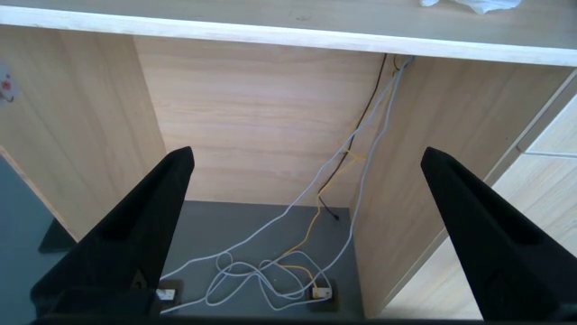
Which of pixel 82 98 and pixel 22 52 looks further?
pixel 82 98

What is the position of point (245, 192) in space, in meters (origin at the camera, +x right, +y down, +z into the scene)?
(-0.189, 0.095, 1.289)

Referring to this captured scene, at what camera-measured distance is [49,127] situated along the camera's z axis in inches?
22.28

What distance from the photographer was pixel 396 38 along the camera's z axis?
1.022 feet

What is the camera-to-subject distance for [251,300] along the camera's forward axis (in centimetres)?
109.1

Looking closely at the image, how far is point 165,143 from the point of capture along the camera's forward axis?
1105 millimetres

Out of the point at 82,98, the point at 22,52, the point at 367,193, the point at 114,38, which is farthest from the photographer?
the point at 367,193

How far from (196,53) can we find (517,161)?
2.564 feet

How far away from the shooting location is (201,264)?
1154 mm

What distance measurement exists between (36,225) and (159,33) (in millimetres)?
1233

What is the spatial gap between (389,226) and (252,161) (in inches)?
21.11

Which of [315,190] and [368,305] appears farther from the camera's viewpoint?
[315,190]

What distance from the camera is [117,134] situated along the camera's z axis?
0.791 metres

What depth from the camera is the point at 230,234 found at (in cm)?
124.0

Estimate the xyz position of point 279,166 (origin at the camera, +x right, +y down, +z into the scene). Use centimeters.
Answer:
(-4.5, -1.3, 117.2)

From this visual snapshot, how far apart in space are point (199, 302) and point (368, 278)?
1.937 feet

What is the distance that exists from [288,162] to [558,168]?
0.806 metres

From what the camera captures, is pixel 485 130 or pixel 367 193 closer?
pixel 485 130

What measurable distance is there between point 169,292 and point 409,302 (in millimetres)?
791

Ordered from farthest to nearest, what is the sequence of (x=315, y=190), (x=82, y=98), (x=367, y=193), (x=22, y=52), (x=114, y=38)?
(x=315, y=190) > (x=367, y=193) > (x=114, y=38) > (x=82, y=98) > (x=22, y=52)

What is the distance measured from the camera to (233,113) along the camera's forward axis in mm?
998

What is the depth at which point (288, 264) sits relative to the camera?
3.849 ft

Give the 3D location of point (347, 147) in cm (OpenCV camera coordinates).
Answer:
(20.0, -7.9, 108.9)
